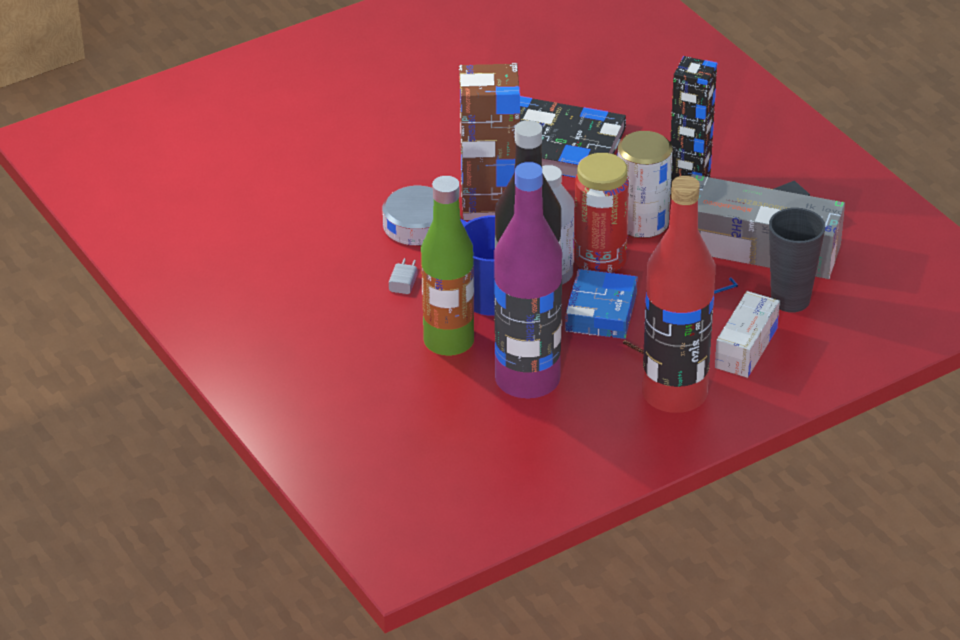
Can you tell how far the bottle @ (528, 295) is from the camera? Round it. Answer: The picture puts the bottle @ (528, 295) at a depth of 3.0 meters.
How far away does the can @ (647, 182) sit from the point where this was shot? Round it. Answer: The depth of the can @ (647, 182) is 3.3 meters.
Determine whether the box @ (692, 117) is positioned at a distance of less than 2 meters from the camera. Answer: No.
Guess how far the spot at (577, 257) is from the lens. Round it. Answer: From where the picture was taken, the spot at (577, 257) is about 3.3 meters away.
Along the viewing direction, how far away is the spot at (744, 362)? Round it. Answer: The camera is separated from the spot at (744, 362) by 3.1 meters.
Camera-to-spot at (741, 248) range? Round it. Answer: The camera is separated from the spot at (741, 248) by 3.3 meters.
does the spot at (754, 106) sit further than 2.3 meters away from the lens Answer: Yes.
